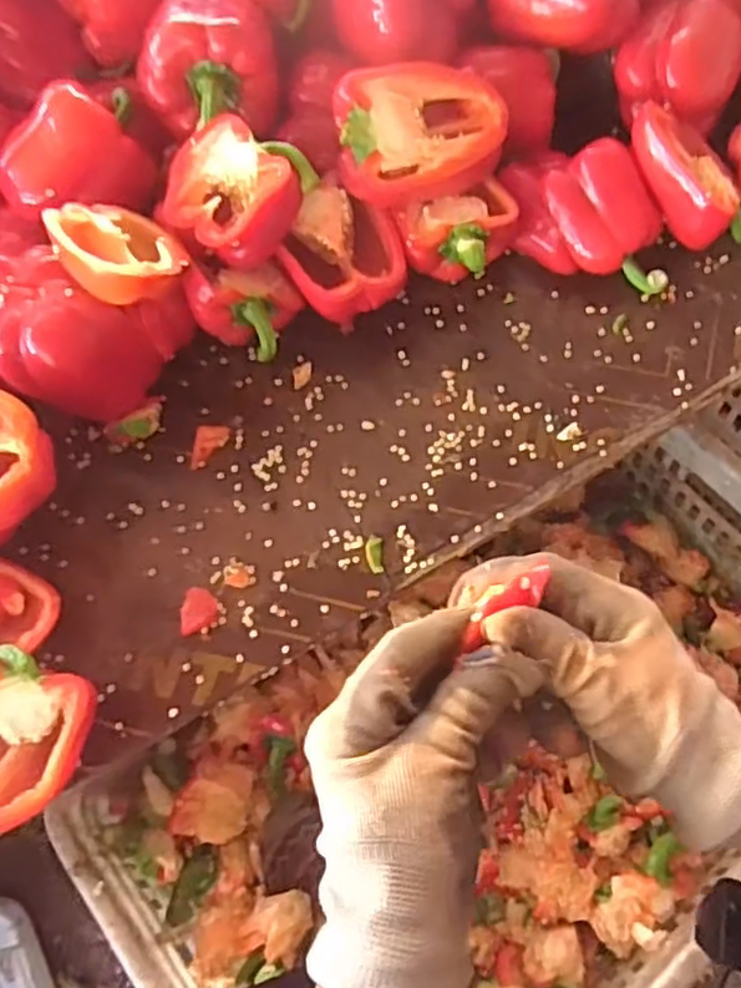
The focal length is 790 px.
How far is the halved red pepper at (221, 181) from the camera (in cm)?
51.2
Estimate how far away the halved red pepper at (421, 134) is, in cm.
52.5
